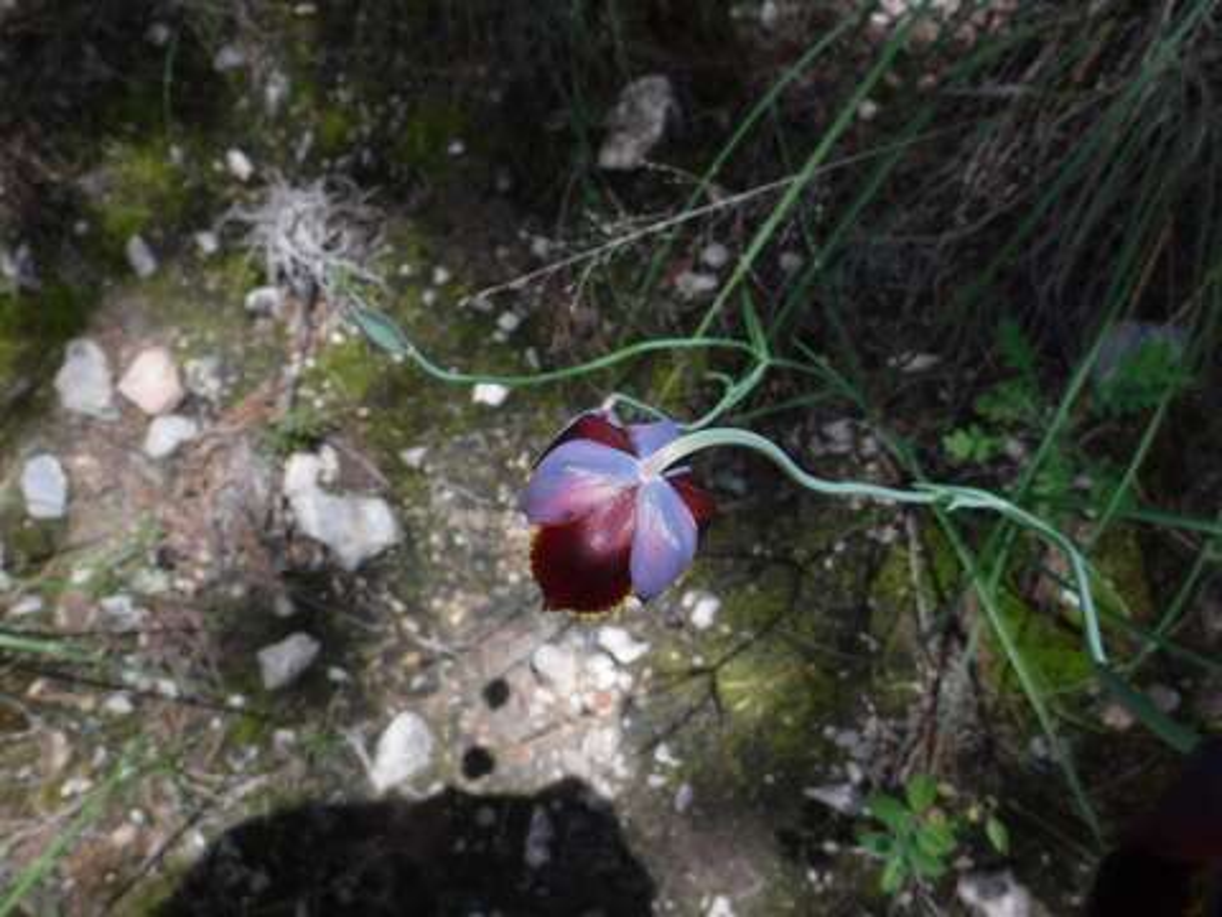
the green foliage at 910,834 distance from lens (metres): 0.512
depth at the maroon petal at 586,559 (metres): 0.372
the curved stem at 897,495 distance from viewpoint (metres): 0.382
estimated depth of the spot at 220,131 (metres): 0.640
